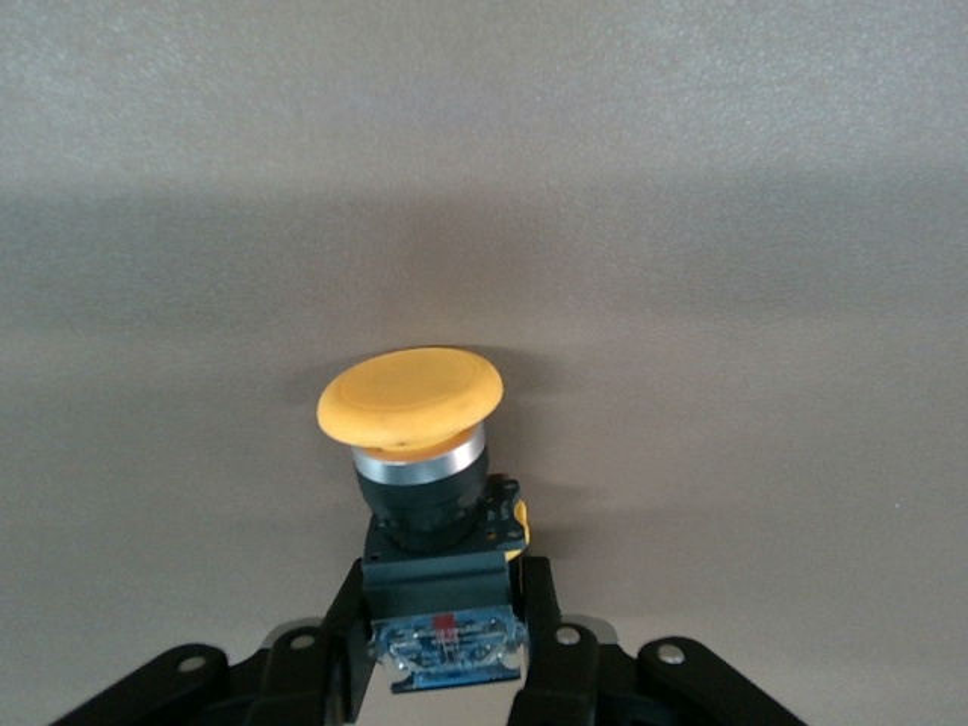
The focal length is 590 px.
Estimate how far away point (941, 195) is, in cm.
12.6
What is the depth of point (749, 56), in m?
0.117
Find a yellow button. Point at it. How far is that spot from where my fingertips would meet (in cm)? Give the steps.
Where the fingertips would meet: at (451, 591), depth ~ 16.4 cm
Yellow button: at (404, 401), depth ~ 11.7 cm
Ahead = object depth - fingertip depth = 11.7 - 16.4 = -4.7 cm
Right of the fingertips ~ -0.6 cm
Down from the fingertips ~ -5.6 cm
Total distance = sqrt(ahead**2 + right**2 + down**2) = sqrt((-4.7)**2 + (-0.6)**2 + (-5.6)**2) = 7.3 cm
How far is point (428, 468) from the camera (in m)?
0.116
